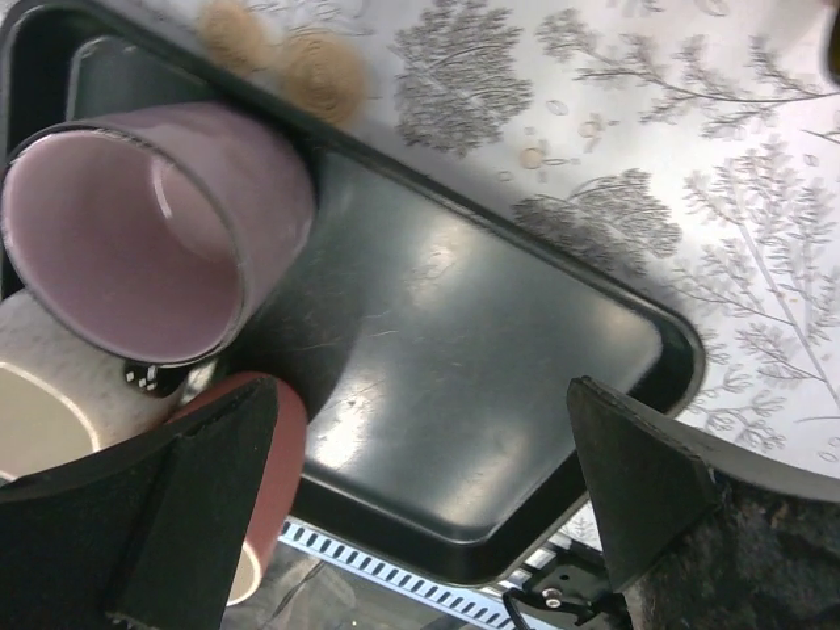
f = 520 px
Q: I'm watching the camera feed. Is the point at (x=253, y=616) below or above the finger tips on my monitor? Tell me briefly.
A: The point at (x=253, y=616) appears below the finger tips in the shot.
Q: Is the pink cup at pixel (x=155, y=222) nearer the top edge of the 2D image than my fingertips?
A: Yes.
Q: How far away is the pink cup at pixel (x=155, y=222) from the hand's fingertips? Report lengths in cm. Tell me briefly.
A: That's about 16.9 centimeters.
